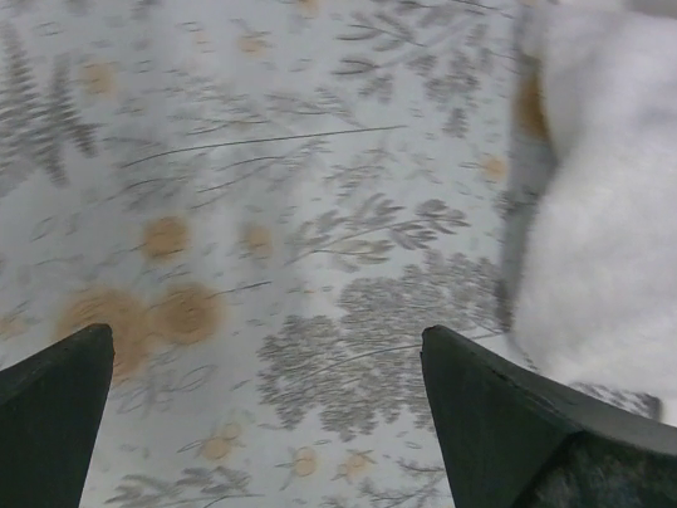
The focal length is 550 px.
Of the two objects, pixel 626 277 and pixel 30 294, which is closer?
pixel 30 294

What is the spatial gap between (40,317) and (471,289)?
227 millimetres

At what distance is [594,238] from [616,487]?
0.243 meters

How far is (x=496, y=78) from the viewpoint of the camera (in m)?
0.330

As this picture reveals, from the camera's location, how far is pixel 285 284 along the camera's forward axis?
10.94 inches

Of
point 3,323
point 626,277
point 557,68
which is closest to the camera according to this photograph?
point 3,323

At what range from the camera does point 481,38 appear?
32.7 cm

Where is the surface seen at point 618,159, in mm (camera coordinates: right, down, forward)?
(134, -46, 284)

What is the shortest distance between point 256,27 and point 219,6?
2.1cm

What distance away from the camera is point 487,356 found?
0.396 feet

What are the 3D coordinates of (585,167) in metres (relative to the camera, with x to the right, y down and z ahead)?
(0.121, -0.042, 0.289)

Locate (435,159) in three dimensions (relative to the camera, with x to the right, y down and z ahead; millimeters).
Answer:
(52, -52, 313)

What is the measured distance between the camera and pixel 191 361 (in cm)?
25.9

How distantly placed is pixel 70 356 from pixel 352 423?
201mm

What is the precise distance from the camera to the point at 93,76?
246 mm

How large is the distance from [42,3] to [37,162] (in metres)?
0.074

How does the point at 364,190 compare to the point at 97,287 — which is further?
the point at 364,190

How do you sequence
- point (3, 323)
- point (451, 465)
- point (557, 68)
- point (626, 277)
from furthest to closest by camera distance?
point (557, 68) → point (626, 277) → point (3, 323) → point (451, 465)

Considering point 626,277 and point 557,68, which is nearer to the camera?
point 626,277

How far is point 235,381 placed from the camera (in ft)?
0.874

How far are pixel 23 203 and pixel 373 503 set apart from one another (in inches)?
9.21

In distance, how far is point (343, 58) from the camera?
29.5 cm

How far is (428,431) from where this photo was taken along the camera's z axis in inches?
12.06
